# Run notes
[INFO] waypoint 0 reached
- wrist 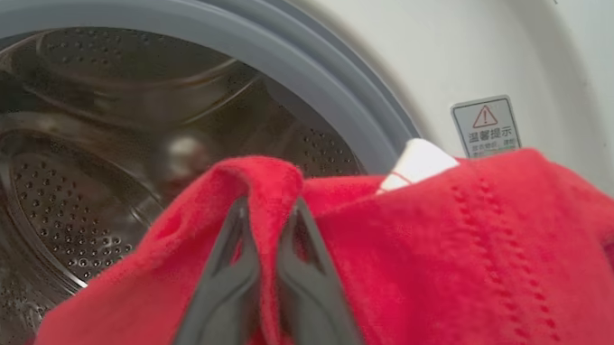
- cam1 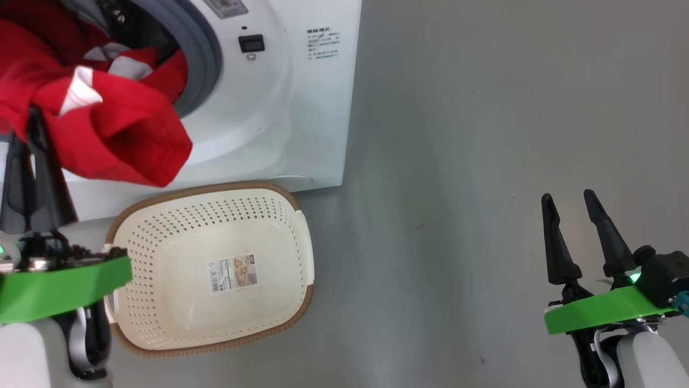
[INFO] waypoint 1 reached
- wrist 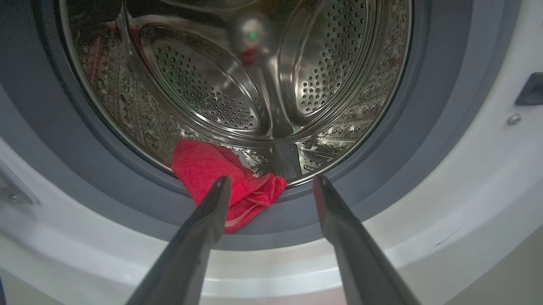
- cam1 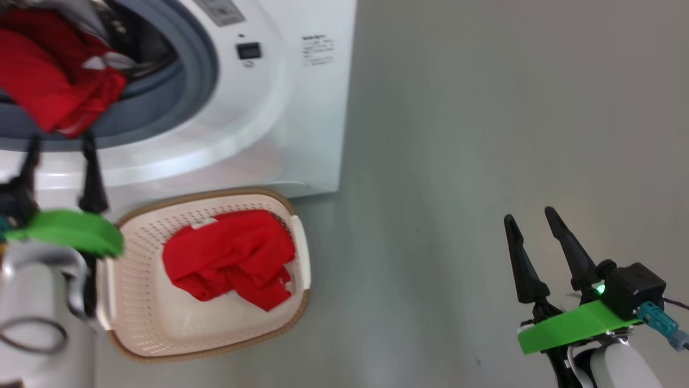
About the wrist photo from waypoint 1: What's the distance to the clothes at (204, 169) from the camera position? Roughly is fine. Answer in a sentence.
The distance between the lens and the clothes at (204, 169) is 236 mm.

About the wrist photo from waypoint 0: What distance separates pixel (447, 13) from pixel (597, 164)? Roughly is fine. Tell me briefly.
The distance from pixel (447, 13) to pixel (597, 164) is 94 mm.

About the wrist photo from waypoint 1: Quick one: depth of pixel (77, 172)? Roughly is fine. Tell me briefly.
Measured from the camera, pixel (77, 172) is 171 mm away.

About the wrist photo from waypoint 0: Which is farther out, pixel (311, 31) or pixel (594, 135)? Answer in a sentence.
Of pixel (311, 31) and pixel (594, 135), the more remote from the camera is pixel (594, 135).

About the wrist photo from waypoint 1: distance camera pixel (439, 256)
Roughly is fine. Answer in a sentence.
As far as I can tell, pixel (439, 256) is 200 mm from the camera.

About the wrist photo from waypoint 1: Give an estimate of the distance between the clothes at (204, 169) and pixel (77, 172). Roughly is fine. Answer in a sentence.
As the crow flies, the clothes at (204, 169) to pixel (77, 172) is 111 mm.

